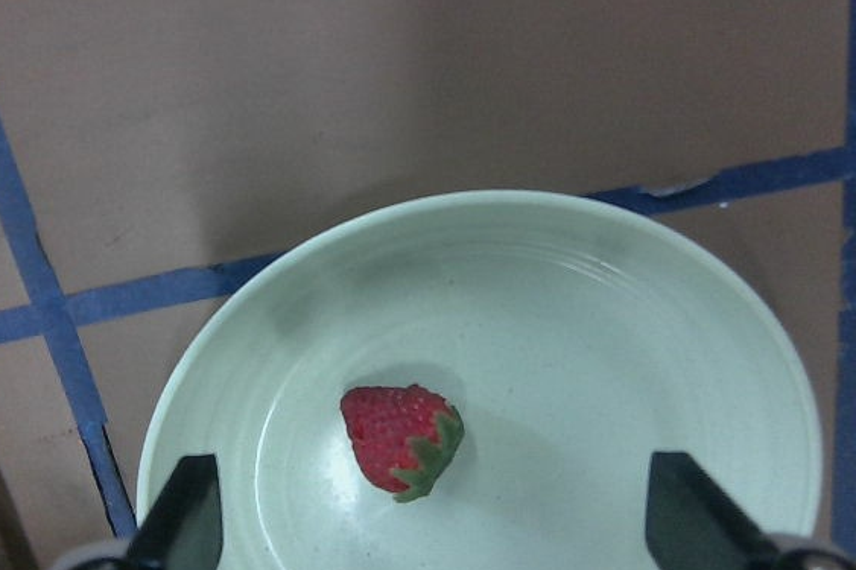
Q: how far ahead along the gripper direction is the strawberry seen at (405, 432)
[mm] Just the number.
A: 31
